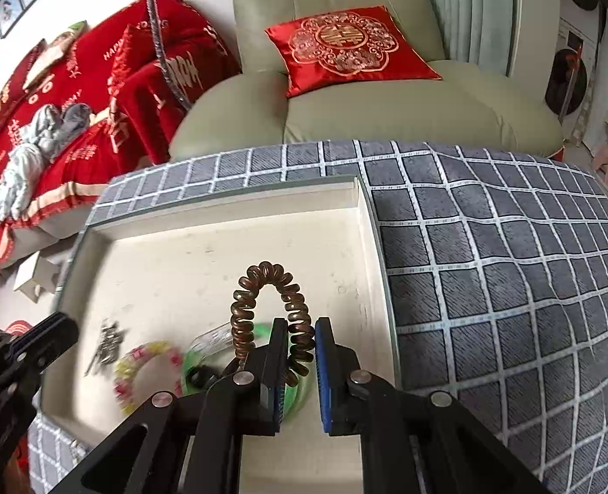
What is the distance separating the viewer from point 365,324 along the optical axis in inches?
6.53

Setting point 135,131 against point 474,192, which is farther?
point 135,131

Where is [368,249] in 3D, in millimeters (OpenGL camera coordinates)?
(45, -2, -183)

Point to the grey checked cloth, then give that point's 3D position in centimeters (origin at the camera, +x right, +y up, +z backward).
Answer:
(501,289), at (15.1, -3.0, -16.0)

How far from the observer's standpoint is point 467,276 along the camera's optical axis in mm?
172

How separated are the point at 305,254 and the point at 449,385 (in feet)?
0.461

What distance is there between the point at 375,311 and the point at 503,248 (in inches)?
5.09

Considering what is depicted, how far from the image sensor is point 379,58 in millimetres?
555

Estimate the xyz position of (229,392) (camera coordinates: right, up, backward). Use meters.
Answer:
(-0.021, -0.041, -0.065)

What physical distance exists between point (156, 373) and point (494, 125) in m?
0.695

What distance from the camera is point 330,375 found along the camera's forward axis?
0.244ft

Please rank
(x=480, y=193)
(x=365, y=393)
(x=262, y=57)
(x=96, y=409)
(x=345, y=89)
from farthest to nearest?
(x=262, y=57)
(x=345, y=89)
(x=480, y=193)
(x=96, y=409)
(x=365, y=393)

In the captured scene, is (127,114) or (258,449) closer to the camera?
(258,449)

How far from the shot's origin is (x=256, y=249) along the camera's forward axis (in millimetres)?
210

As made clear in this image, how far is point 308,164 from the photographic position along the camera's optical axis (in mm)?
264

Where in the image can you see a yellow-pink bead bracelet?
(142, 372)

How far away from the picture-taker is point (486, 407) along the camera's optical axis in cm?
11.8

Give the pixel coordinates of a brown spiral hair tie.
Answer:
(263, 302)

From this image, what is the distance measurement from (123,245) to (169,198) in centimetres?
7.6

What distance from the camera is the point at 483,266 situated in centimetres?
17.3
